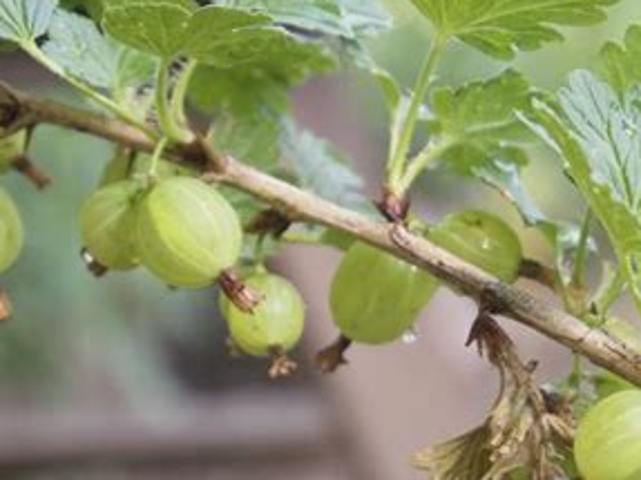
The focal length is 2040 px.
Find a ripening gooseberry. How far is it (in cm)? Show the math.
Location: (186, 233)
Opposite edges: (157, 184), (215, 280)
Span in pixels = √((215 - 157)² + (280 - 184)²) = 112 px
True span ≈ 1.7 cm
Depth = focal length · true span / span in pixels = 2040 · 1.7 / 112 = 31.0 cm
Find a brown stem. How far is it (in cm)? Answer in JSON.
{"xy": [445, 273], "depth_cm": 31.5}
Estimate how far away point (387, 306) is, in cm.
34.2
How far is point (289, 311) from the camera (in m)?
0.333
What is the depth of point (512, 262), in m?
0.340
